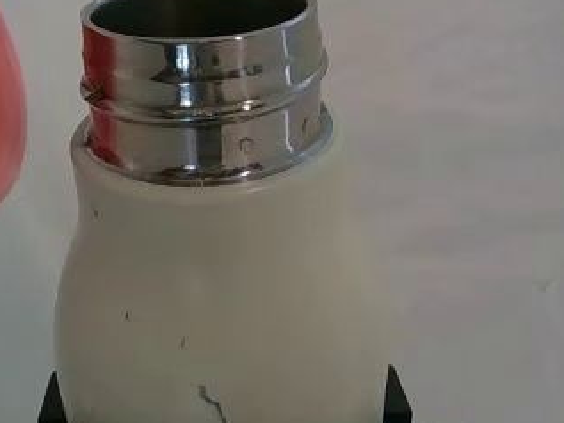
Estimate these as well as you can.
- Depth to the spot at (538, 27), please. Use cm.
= 43.0
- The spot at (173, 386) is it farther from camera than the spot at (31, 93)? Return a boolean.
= false
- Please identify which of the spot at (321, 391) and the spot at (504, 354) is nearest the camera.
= spot at (321, 391)
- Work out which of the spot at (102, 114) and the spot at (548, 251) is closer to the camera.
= spot at (102, 114)
